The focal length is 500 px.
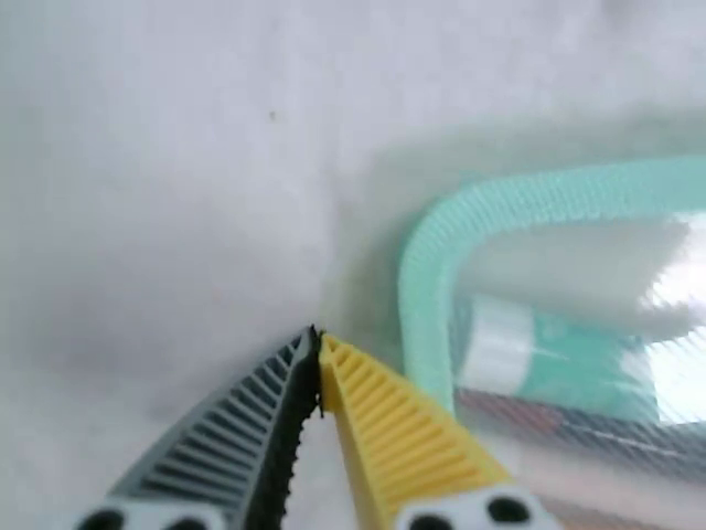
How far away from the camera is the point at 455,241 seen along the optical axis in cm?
13.2

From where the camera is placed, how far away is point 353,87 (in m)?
0.12

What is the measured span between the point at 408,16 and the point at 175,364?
10.5 centimetres

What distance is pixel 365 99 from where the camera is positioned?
0.12 meters

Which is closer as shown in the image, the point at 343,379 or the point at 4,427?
the point at 343,379

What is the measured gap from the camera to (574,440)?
15.3 centimetres

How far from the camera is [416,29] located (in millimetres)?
113

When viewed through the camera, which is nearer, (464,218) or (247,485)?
(247,485)

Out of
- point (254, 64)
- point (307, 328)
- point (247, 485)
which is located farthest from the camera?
point (307, 328)

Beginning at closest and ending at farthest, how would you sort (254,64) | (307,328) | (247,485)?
(247,485), (254,64), (307,328)

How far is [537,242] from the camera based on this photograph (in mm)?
139

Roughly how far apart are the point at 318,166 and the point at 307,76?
21 millimetres

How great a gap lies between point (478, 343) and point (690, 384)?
65mm

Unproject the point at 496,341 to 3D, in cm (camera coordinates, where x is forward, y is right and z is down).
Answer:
(14.3, 4.1, 2.1)

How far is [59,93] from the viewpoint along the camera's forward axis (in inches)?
4.46

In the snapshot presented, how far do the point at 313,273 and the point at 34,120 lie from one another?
7.4cm

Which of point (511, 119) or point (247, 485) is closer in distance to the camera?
point (247, 485)

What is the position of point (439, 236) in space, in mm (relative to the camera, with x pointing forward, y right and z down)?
(131, 23, -8)

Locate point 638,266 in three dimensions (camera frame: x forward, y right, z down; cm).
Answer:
(14.0, 8.0, 0.0)

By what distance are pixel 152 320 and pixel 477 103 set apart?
3.90 inches

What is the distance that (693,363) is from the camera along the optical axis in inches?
5.74

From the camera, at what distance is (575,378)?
0.15 meters
